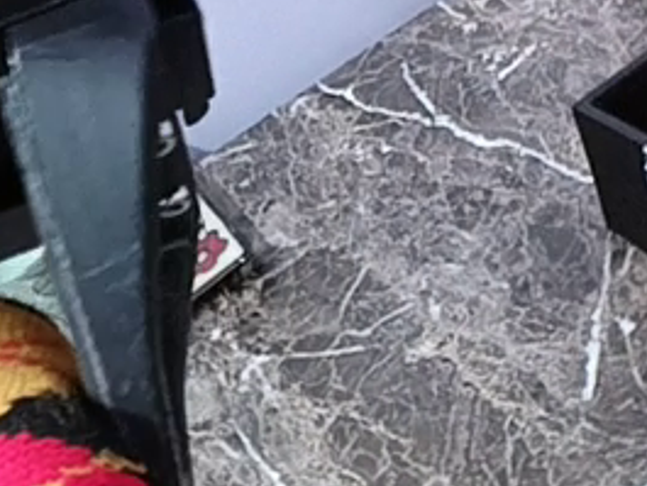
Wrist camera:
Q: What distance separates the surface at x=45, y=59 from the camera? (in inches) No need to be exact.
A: The surface at x=45, y=59 appears at a camera distance of 4in.
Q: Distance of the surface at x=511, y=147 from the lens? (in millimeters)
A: The camera sees the surface at x=511, y=147 at a depth of 482mm.
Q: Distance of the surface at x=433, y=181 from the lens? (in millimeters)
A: Relative to the camera, the surface at x=433, y=181 sits at a depth of 490mm.
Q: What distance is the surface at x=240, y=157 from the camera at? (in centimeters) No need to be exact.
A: In camera coordinates, the surface at x=240, y=157 has a depth of 61cm.
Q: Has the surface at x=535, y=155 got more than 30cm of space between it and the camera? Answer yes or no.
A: yes
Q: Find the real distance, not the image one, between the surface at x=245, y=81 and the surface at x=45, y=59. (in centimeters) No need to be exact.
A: The surface at x=45, y=59 lies at a distance from the surface at x=245, y=81 of about 57cm.
